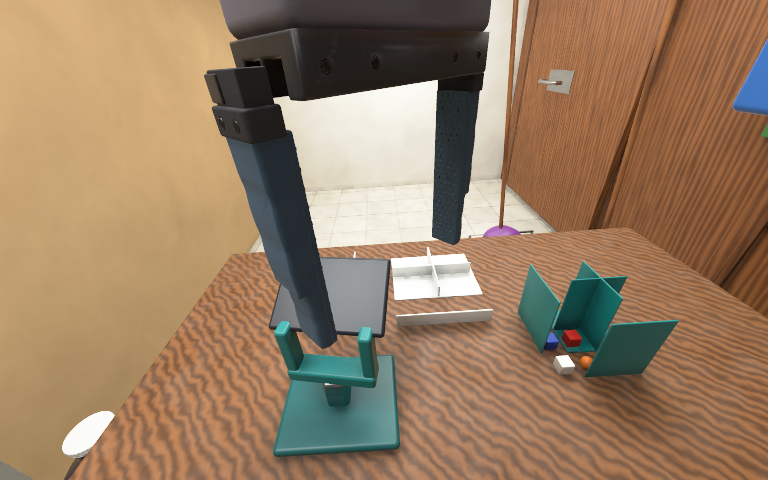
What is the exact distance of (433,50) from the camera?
13.3cm

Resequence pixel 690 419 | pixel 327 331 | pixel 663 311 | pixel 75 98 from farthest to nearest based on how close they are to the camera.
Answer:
pixel 75 98 > pixel 663 311 > pixel 690 419 > pixel 327 331

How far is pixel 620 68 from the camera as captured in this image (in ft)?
5.105

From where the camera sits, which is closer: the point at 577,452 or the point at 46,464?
the point at 577,452

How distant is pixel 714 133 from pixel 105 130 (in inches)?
98.68

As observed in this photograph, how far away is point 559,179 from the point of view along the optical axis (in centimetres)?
215.6

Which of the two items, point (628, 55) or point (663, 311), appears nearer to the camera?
point (663, 311)

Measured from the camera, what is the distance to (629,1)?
147.5 cm

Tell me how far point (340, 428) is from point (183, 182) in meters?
1.719

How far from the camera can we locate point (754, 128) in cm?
105.7

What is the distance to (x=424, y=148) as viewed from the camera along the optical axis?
10.308ft

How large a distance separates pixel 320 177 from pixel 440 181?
321.7 cm

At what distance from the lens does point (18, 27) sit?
91.3cm

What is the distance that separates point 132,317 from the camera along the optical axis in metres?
1.246

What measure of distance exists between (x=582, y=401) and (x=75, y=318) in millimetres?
1517

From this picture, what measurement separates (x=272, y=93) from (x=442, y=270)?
25.27 inches

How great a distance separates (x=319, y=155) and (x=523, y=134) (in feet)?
6.742

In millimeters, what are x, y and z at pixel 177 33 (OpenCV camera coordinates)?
(-1191, -1191, 1657)

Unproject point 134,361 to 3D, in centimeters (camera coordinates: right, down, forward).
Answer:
(-107.8, 52.5, 124.1)

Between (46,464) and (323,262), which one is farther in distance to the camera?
(46,464)

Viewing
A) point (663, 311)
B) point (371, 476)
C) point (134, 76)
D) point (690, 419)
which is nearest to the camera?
point (371, 476)

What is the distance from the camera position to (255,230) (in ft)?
8.146

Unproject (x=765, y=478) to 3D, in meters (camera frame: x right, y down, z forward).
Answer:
(0.472, 0.295, 0.355)
